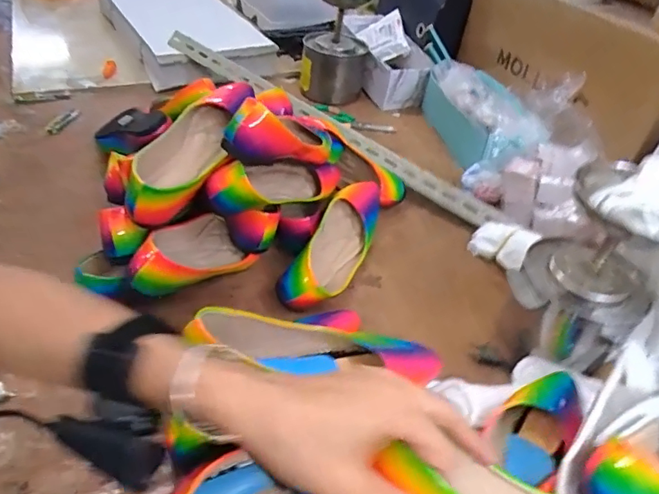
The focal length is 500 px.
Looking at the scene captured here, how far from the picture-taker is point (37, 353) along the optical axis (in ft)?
1.007

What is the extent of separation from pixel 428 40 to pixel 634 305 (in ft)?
2.438

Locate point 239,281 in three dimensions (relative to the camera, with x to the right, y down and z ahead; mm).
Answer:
(-122, 47, 683)

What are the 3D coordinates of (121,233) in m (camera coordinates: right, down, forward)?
(-0.244, -0.016, 0.593)

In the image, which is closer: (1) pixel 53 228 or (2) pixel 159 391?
(2) pixel 159 391

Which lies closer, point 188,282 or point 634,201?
point 634,201

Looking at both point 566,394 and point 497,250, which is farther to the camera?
point 497,250

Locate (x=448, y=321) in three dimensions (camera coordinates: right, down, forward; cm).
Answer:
(15.0, 9.4, 63.5)

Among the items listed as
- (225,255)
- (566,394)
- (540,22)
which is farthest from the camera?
(540,22)

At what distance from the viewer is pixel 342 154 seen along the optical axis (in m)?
0.852

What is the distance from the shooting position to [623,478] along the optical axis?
0.407 m

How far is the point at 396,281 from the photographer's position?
0.702m

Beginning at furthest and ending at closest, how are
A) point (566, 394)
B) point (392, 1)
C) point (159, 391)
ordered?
point (392, 1) > point (566, 394) > point (159, 391)

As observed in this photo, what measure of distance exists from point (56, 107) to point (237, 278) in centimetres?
62.4

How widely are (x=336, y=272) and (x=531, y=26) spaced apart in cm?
79.2

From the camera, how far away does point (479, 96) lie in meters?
1.030

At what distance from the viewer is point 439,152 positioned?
103.3 cm

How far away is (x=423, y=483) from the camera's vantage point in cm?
27.4

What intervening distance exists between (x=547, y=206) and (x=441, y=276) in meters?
0.223

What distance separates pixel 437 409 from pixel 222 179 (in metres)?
0.380

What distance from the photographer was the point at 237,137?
56.1cm

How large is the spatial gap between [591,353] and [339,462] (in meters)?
0.424

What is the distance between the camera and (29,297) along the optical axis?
31.3cm
